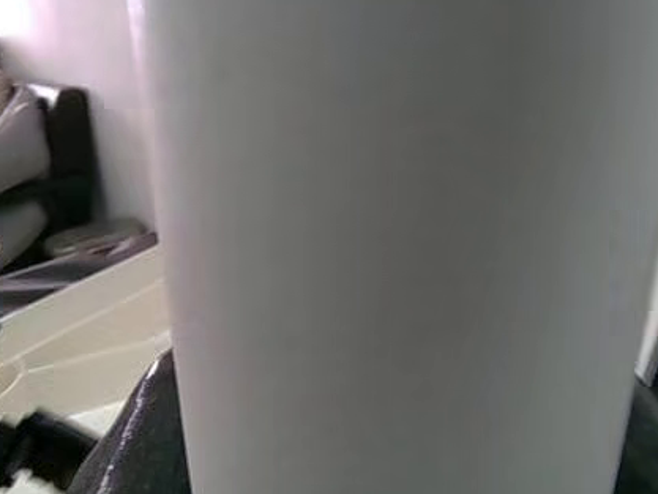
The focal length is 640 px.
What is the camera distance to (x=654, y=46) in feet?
0.16

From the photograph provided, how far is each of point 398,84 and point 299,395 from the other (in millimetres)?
25

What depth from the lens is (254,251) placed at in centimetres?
5.1

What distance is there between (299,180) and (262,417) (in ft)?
0.06

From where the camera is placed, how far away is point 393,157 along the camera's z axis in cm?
4.7

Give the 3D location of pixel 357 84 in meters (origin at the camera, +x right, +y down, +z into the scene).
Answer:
(0.002, -0.011, 0.045)

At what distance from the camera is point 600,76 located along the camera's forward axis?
4.7 cm

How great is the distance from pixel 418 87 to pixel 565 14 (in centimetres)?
1.1

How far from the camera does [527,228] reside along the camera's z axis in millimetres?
50

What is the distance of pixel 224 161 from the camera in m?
0.05

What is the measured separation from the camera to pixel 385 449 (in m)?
0.05

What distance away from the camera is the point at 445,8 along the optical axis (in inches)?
1.71

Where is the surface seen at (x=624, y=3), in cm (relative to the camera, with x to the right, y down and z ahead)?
(2.1, -1.7, 4.6)

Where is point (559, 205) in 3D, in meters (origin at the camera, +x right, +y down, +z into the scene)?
(0.018, -0.003, 0.050)

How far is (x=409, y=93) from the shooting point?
0.148 ft
